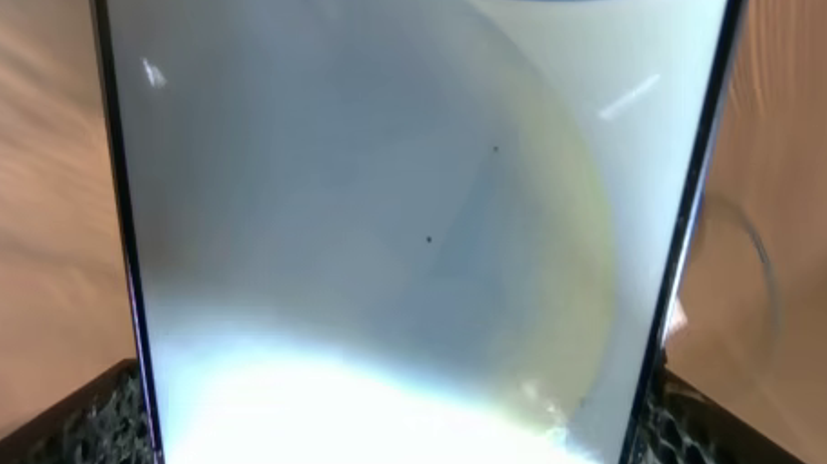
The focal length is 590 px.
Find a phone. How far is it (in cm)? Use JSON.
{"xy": [414, 35], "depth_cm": 6.7}
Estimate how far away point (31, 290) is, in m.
0.23
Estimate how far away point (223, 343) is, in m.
0.08
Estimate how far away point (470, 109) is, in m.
0.07
